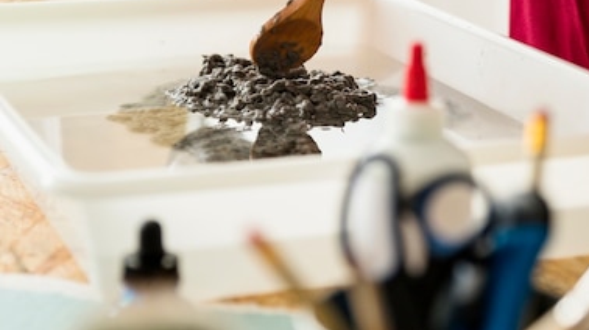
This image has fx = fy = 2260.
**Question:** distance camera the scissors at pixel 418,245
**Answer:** 129cm

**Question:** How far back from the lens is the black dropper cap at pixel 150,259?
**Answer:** 132cm

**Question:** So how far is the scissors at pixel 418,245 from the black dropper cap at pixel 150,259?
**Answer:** 16cm

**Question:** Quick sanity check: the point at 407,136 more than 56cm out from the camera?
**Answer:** yes

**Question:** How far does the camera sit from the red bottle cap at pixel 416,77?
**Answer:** 141cm

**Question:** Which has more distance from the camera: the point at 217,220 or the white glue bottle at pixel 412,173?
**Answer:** the point at 217,220

